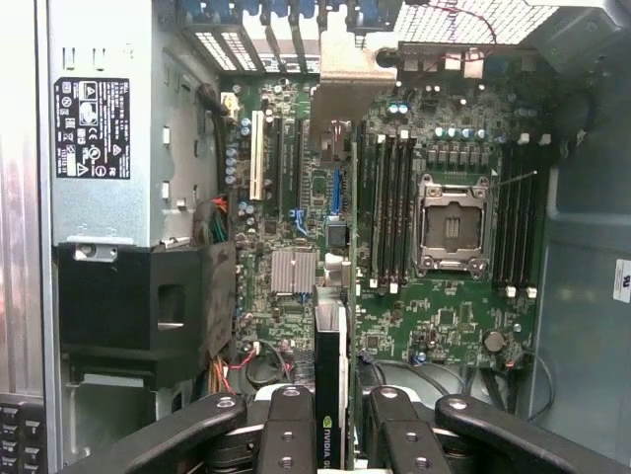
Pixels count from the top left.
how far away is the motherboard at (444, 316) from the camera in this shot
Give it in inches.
Close to 15.6 in.

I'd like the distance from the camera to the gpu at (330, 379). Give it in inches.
Looks like 4.9 in.

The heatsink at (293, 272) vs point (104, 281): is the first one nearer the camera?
No

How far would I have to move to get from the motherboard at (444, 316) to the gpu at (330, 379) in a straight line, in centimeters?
Around 30.3 cm.

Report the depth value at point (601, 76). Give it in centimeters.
Estimated at 30.8 cm.

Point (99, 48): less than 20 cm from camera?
No

